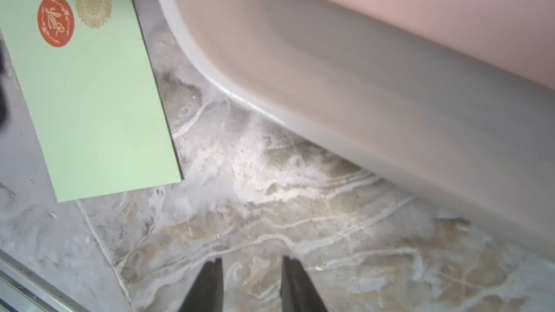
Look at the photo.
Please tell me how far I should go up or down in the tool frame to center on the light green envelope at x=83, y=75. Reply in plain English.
To bring the jaws onto the light green envelope at x=83, y=75 vertically in the wrist view, the gripper should travel 2.8 cm up.

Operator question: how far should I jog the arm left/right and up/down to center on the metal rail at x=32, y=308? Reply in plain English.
The alignment correction needed for the metal rail at x=32, y=308 in the end effector's frame is 19.1 cm to the left and 15.9 cm down.

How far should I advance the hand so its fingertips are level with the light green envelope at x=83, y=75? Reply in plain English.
The along-axis distance from the fingertips to the light green envelope at x=83, y=75 works out to 11.0 cm.

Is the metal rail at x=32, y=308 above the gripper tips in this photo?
No.

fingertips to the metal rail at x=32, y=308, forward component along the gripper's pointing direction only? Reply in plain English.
The metal rail at x=32, y=308 lies ahead of the gripper tips, along the gripper axis, by 8.3 cm.

